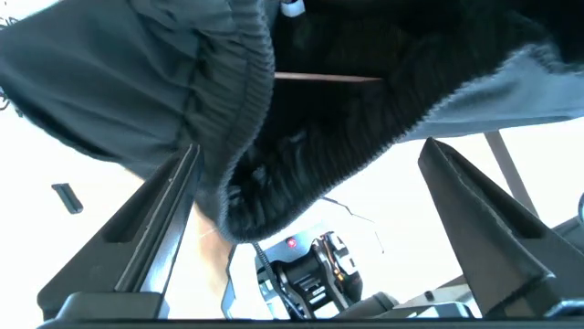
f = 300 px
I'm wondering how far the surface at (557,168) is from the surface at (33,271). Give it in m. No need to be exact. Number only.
2.13
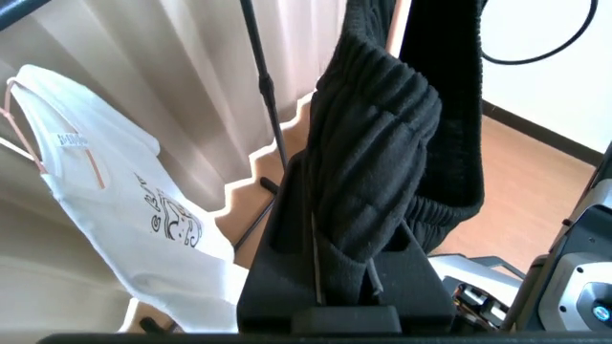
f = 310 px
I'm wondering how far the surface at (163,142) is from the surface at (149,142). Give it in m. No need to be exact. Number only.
0.18
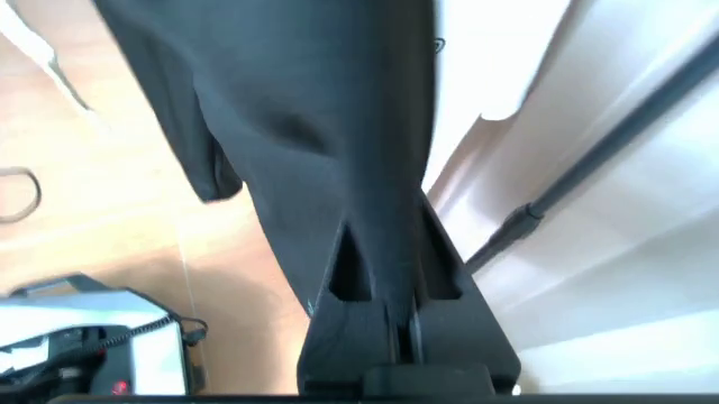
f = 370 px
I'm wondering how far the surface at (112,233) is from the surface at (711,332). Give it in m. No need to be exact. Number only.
1.54
